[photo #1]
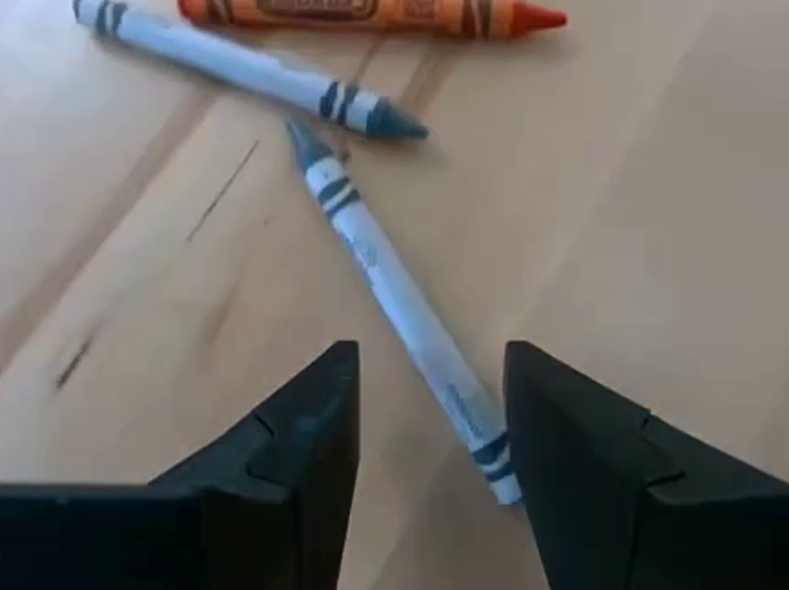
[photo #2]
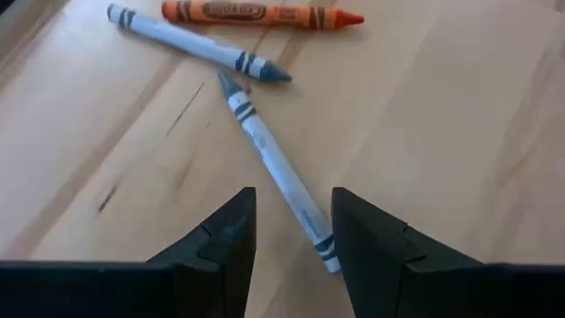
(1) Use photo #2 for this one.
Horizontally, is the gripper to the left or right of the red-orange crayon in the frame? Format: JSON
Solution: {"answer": "right"}
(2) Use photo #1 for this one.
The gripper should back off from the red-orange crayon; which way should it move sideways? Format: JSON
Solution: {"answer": "right"}
